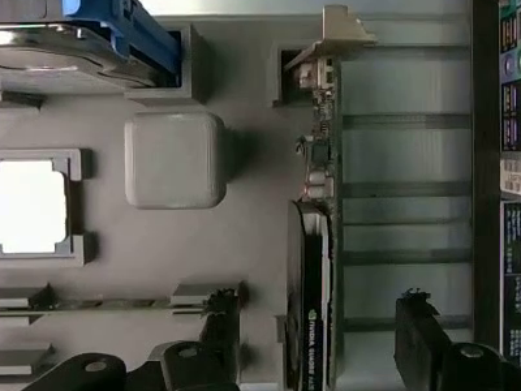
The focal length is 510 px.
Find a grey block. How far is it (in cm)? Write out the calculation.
Location: (176, 159)
Edges: (126, 162), (222, 159)
Size in pixels = sqrt((222 - 126)**2 + (162 - 159)**2) = 96 px
True size ~ 2.8 cm
Depth = focal length * true size / size in pixels = 510 * 2.8 / 96 = 14.9 cm
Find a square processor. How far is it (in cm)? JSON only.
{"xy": [28, 206], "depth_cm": 27.4}
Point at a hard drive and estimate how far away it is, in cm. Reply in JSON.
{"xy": [18, 22], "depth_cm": 14.0}
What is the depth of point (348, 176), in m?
0.298
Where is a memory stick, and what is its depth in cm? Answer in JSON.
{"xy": [97, 299], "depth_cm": 29.1}
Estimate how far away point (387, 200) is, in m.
0.299
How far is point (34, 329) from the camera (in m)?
0.290
